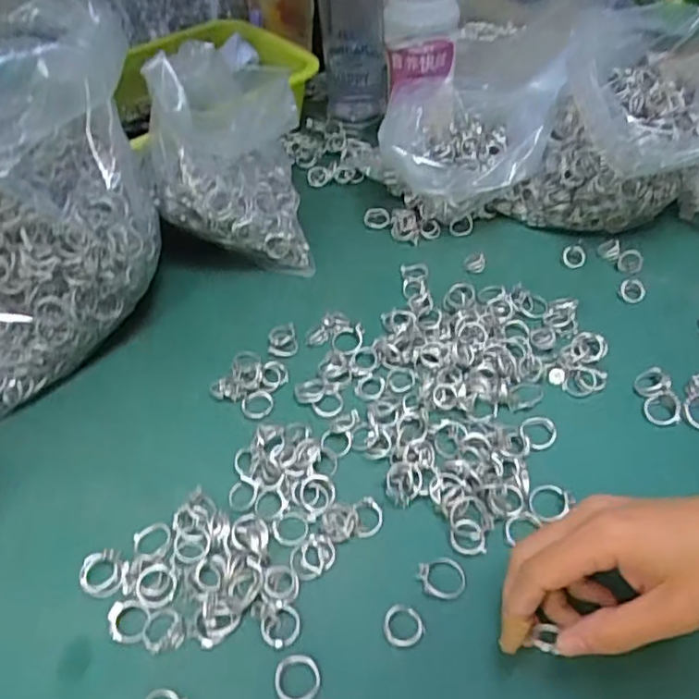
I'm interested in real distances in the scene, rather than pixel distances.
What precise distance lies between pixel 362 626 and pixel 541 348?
9.20 inches

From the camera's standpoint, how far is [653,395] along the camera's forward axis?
16.66 inches

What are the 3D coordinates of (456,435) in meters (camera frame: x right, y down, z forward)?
(0.069, 0.055, 0.409)

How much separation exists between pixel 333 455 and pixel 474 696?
0.159 meters

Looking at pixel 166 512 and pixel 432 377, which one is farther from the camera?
pixel 432 377

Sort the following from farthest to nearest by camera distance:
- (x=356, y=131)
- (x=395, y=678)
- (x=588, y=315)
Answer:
(x=356, y=131), (x=588, y=315), (x=395, y=678)

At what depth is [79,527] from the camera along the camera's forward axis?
383 mm

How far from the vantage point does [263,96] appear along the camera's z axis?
0.555 metres

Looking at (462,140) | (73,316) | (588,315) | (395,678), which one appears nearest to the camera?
(395,678)

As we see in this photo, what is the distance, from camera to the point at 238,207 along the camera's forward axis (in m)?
0.504

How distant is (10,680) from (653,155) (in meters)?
0.542

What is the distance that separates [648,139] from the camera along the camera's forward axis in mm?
493

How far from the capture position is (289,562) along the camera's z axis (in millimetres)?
364

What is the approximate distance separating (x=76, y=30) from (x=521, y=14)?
56.3 cm

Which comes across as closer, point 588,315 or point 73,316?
point 73,316

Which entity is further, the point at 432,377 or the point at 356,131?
the point at 356,131

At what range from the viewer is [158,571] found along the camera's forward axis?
36.0cm

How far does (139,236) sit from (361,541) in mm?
259

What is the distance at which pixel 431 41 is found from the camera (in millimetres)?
577

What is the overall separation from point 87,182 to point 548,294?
346 millimetres

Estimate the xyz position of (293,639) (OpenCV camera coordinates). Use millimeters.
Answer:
(-29, 152, 334)

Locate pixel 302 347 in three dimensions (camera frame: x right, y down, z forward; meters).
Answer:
(-0.035, -0.002, 0.481)

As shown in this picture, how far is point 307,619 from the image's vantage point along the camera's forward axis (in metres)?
0.341
